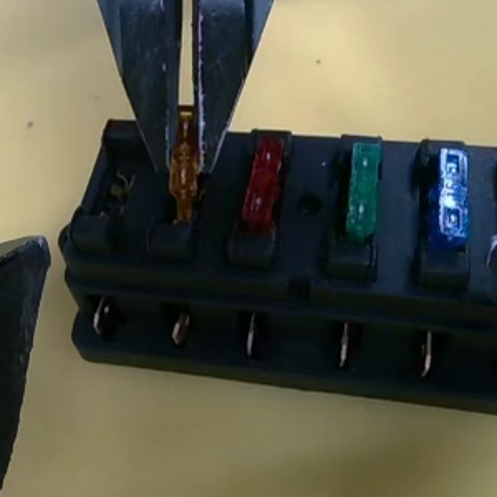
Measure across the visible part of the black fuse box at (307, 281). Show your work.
True span ≈ 5.0 cm
Edge pixels: (295, 386), (326, 137)
Span in pixels = sqrt((326 - 295)^2 + (386 - 137)^2) = 251 px
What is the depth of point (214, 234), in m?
0.12
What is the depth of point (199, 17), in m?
0.10
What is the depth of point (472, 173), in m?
0.13
